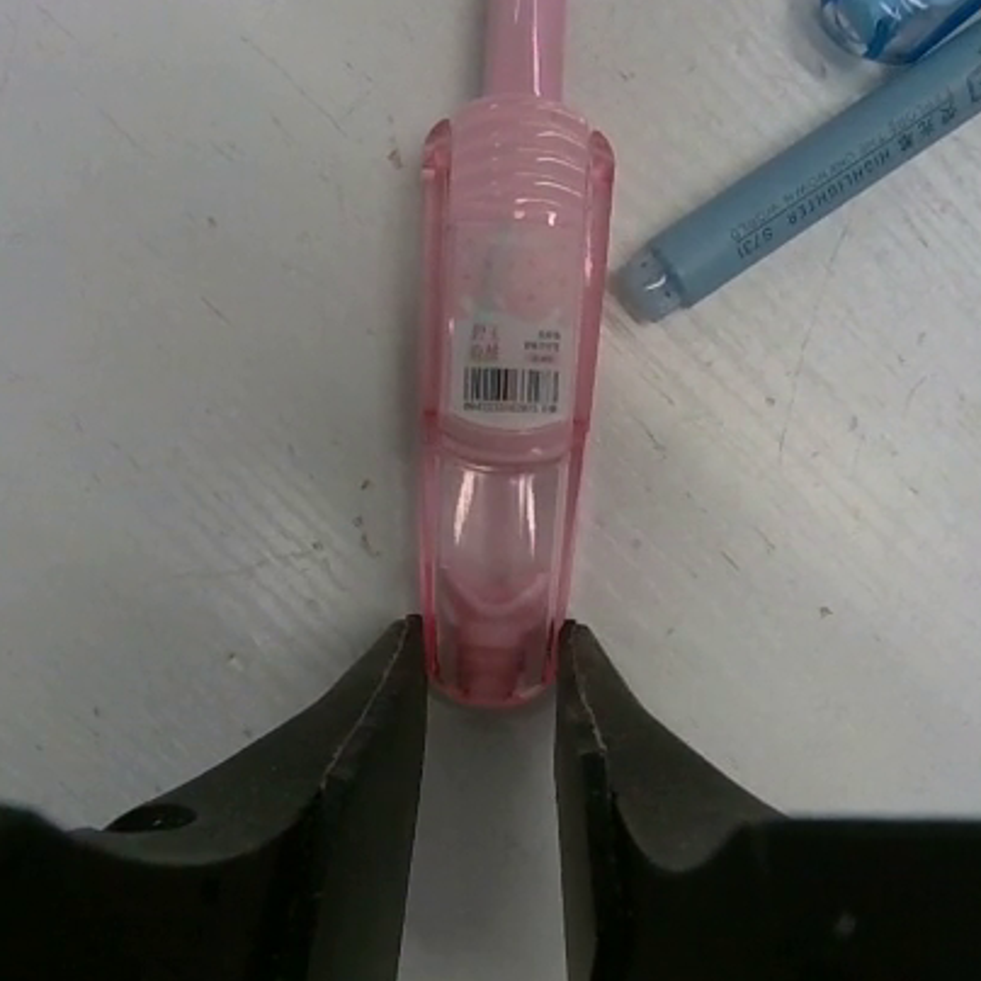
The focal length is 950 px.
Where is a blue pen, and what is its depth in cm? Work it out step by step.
Pixel: (800, 188)
Edges: (893, 75), (936, 140)
Span in pixels = √((936 - 893)² + (140 - 75)²) = 78 px
Actual span ≈ 1.1 cm
Distance = focal length · actual span / span in pixels = 950 · 1.1 / 78 = 13.4 cm
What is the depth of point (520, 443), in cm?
13.4
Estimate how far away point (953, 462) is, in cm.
15.0
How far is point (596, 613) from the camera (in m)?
0.152
